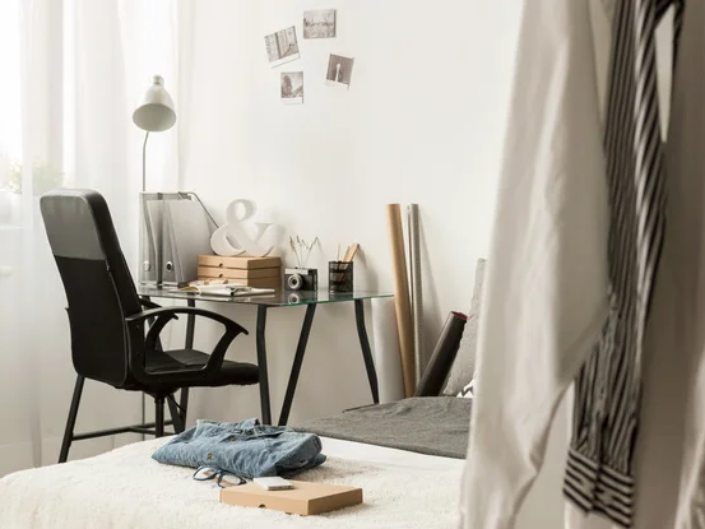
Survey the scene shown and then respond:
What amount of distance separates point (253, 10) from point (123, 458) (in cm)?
245

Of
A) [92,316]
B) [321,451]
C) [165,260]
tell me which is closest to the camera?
[321,451]

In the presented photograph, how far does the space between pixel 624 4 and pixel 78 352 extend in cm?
314

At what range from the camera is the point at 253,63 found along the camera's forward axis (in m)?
4.48

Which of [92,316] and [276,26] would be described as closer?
[92,316]

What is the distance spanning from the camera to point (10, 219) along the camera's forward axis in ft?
13.8

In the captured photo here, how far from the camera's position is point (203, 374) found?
3690 mm

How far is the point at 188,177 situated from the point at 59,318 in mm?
813

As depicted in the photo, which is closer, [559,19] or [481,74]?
[559,19]

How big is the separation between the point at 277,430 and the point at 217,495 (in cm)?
38

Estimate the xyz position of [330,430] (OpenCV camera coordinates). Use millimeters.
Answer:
(-54, 409, 2791)

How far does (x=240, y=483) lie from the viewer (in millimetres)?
2227

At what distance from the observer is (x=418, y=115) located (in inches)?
157

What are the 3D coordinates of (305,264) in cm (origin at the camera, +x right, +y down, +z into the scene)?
(-18, 0, 434)

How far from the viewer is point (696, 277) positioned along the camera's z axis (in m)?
0.91

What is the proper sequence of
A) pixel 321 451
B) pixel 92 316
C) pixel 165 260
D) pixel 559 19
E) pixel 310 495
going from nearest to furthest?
pixel 559 19, pixel 310 495, pixel 321 451, pixel 92 316, pixel 165 260

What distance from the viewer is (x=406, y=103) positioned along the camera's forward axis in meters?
4.02

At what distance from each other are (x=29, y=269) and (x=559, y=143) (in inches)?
140

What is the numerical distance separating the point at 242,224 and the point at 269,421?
3.31 feet

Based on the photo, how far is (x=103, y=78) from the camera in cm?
443

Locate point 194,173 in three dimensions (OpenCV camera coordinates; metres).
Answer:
(-0.65, -0.37, 4.68)

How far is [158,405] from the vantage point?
3764 millimetres

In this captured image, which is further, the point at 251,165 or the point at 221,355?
the point at 251,165
